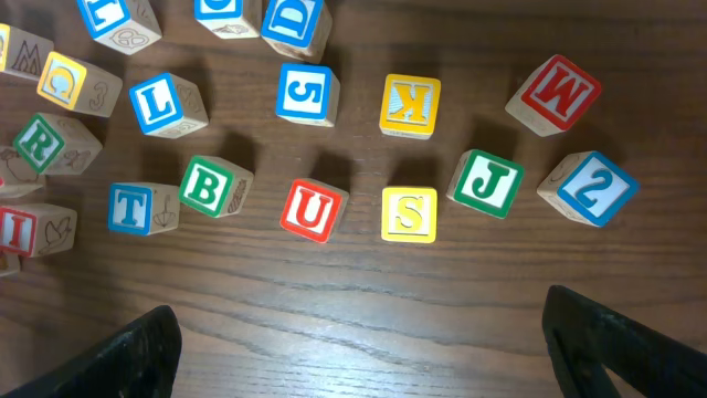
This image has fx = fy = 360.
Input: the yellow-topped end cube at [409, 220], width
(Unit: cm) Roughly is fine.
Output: Around 3 cm across.
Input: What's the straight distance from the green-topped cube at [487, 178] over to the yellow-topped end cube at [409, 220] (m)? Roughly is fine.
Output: Around 0.05 m, point to point.
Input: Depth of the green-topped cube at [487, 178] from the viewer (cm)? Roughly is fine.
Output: I'd estimate 19 cm.
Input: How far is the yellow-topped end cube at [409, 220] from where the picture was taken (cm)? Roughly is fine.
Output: Roughly 20 cm.
